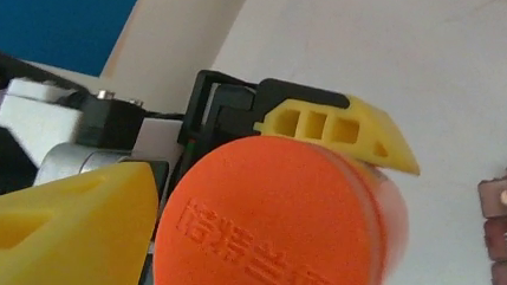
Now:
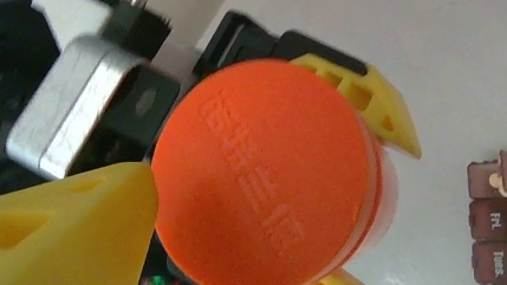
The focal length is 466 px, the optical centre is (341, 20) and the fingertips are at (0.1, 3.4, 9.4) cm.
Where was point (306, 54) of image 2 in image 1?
[286, 101]
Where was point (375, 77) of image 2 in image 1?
[359, 107]
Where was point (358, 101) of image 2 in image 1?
[347, 133]
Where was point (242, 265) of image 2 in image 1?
out of view
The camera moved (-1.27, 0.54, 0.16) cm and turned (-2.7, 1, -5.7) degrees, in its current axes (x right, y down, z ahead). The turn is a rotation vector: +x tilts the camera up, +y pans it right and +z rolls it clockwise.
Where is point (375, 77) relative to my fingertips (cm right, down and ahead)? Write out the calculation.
Match in image 1: (359, 107)
Lens distortion: small
With the camera's turn undone = (359, 107) rotated by (2.7, -1, 5.7) degrees = (343, 85)
Shift in x = 343 − 375 = -32 px
Pixels from centre = 343 − 341 = 2 px
Depth = (focal length × move right − pixels from centre × move ahead) ÷ shift = (466 × (-1.27) − 2 × 0.16) ÷ (-32) = (-591.82 − 0.32) ÷ (-32) = -592.14 ÷ (-32) = 18.5 cm
Right of the camera = (x − centre x) × depth ÷ focal length = (375 − 341) × 18.5 ÷ 466 = 1.3 cm
Down from the camera = (y − centre y) × depth ÷ focal length = (77 − 20) × 18.5 ÷ 466 = 2.3 cm
Offset = (right, down, depth) − fingertips = (1.3, 2.3, 18.5) − (0.1, 3.4, 9.4) = (1.2, -1.1, 9.1) cm
If I closed now, would that point be between the fingertips? no
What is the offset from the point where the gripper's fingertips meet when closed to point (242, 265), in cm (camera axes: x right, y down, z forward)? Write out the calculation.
Match in image 1: out of view, so can't triangulate
Depth by eye ≈ 9.3 cm
Right of the camera = (x − centre x) × depth ÷ focal length = (242 − 341) × 9.3 ÷ 466 = -2.0 cm
Down from the camera = (y − centre y) × depth ÷ focal length = (265 − 20) × 9.3 ÷ 466 = 4.9 cm
Offset = (right, down, depth) − fingertips = (-2.0, 4.9, 9.3) − (0.1, 3.4, 9.4) = (-2.1, 1.5, -0.1) cm
If I closed now, would that point be between the fingertips? maybe
